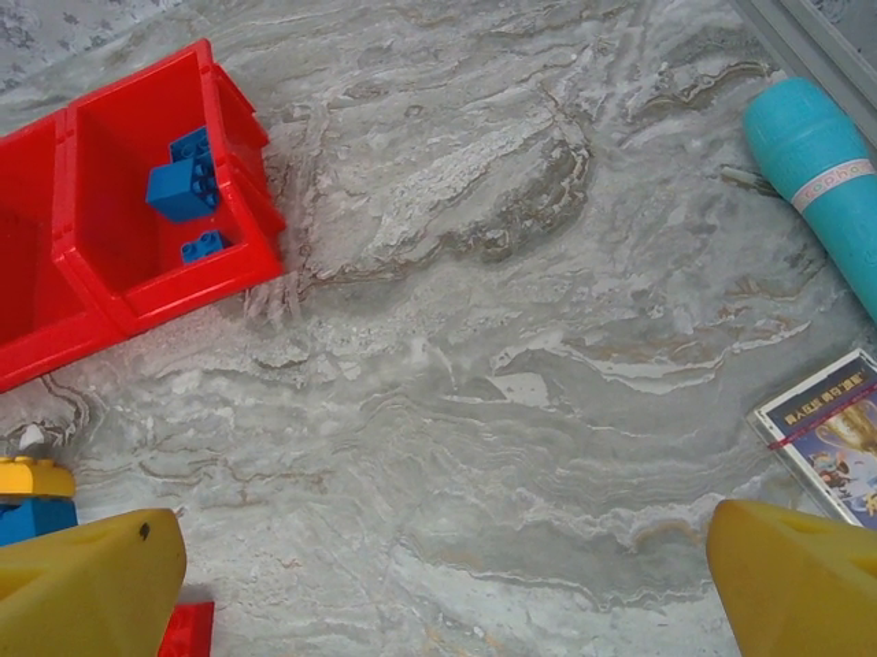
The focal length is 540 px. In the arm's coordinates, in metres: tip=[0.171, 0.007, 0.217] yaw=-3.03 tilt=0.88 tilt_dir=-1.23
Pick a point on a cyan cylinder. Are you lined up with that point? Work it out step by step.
Cyan cylinder: pixel (809, 147)
Spot straight below the gripper: (553, 546)
Gap right in the picture ≈ 0.154 m
Gap up in the picture ≈ 0.190 m
Picture right, in the arm's axes = (cos(yaw), sin(yaw)) = (cos(-3.03), sin(-3.03)) = (-0.994, -0.111)
Picture up, in the arm's axes = (-sin(yaw), cos(yaw)) = (0.111, -0.994)
Move = gap right * picture right + gap up * picture up = 0.154 * (-0.994, -0.111) + 0.190 * (0.111, -0.994) = (-0.132, -0.206) m
Goal = tip + move = (0.171, 0.007) + (-0.132, -0.206) = (0.039, -0.199) m
Length of the move = sqrt((-0.132)^2 + (-0.206)^2) = 0.245 m
Lined up (within 0.02 m)? 0.245 >= 0.02, so no
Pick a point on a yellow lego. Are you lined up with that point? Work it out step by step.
Yellow lego: pixel (32, 478)
Spot straight below the gripper: (553, 546)
Gap right in the picture ≈ -0.320 m
Gap up in the picture ≈ 0.045 m
Picture right, in the arm's axes = (cos(yaw), sin(yaw)) = (cos(-3.03), sin(-3.03)) = (-0.994, -0.111)
Picture up, in the arm's axes = (-sin(yaw), cos(yaw)) = (0.111, -0.994)
Move = gap right * picture right + gap up * picture up = -0.320 * (-0.994, -0.111) + 0.045 * (0.111, -0.994) = (0.323, -0.009) m
Goal = tip + move = (0.171, 0.007) + (0.323, -0.009) = (0.494, -0.002) m
Length of the move = sqrt(0.323^2 + (-0.009)^2) = 0.323 m
Lined up (within 0.02 m)? 0.323 >= 0.02, so no
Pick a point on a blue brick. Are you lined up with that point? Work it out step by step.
Blue brick: pixel (32, 519)
Spot straight below the gripper: (553, 546)
Gap right in the picture ≈ -0.314 m
Gap up in the picture ≈ 0.020 m
Picture right, in the arm's axes = (cos(yaw), sin(yaw)) = (cos(-3.03), sin(-3.03)) = (-0.994, -0.111)
Picture up, in the arm's axes = (-sin(yaw), cos(yaw)) = (0.111, -0.994)
Move = gap right * picture right + gap up * picture up = -0.314 * (-0.994, -0.111) + 0.020 * (0.111, -0.994) = (0.314, 0.015) m
Goal = tip + move = (0.171, 0.007) + (0.314, 0.015) = (0.485, 0.022) m
Length of the move = sqrt(0.314^2 + 0.015^2) = 0.314 m
Lined up (within 0.02 m)? 0.314 >= 0.02, so no
